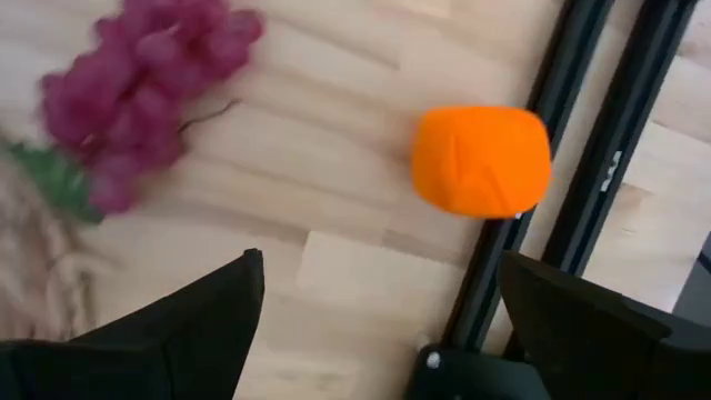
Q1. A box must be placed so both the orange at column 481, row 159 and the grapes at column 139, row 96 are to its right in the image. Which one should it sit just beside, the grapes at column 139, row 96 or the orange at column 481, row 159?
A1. the grapes

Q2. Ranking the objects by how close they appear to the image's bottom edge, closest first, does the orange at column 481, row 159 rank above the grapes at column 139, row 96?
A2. yes

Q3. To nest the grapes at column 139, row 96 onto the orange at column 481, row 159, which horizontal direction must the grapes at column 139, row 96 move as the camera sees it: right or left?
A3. right

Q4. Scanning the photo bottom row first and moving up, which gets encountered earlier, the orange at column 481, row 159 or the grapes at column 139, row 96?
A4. the orange

